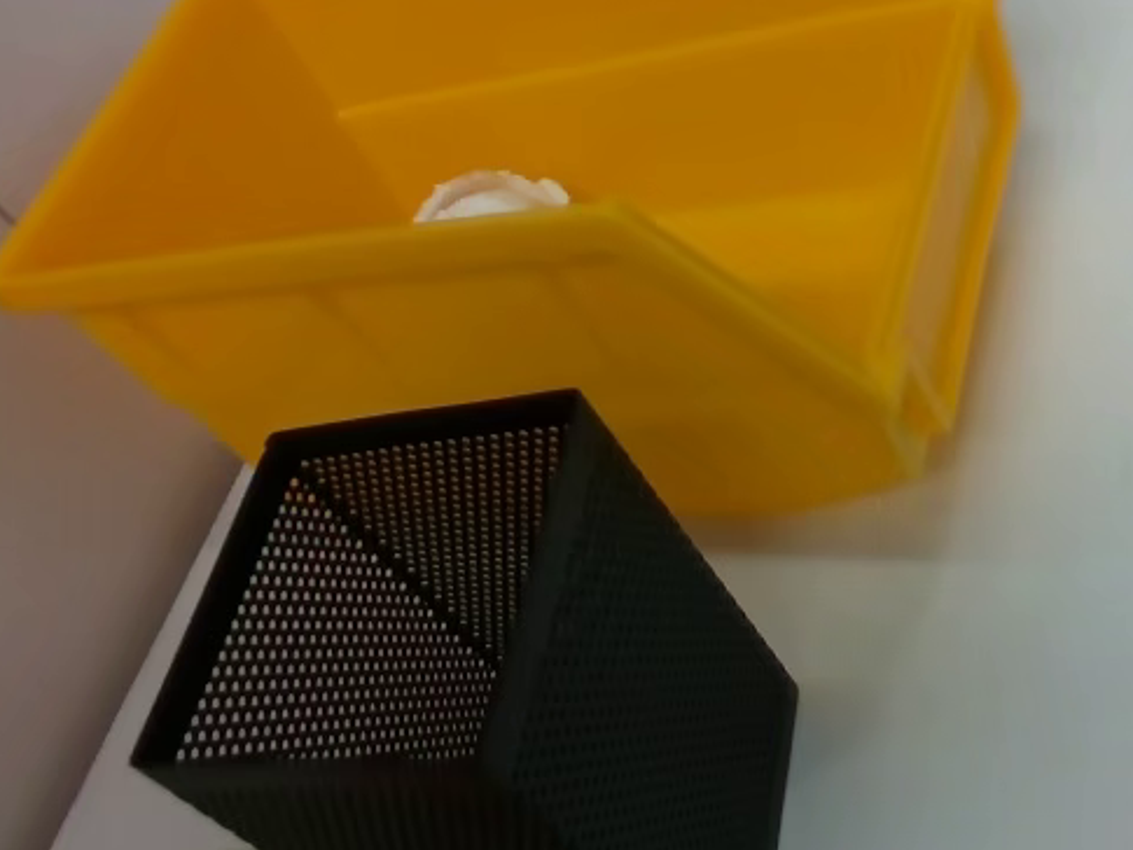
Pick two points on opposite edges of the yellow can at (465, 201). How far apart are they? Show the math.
Real span: about 24.1 cm
Edges: (33, 201), (1001, 201)
Span in the image = 1001 - 33 = 968 px
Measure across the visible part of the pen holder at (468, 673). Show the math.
Real span: about 12.7 cm
Edges: (226, 544), (784, 789)
Span in the image = sqrt((784 - 226)^2 + (789 - 544)^2) = 609 px
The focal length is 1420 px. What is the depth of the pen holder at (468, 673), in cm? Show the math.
Depth = focal length * real span / span in the image = 1420 * 12.7 / 609 = 29.6 cm
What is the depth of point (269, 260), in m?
0.30
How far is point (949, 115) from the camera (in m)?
0.33
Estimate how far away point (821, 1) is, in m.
0.37
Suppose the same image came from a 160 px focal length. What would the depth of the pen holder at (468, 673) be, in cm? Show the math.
Depth = focal length * real span / span in the image = 160 * 12.7 / 609 = 3.3 cm
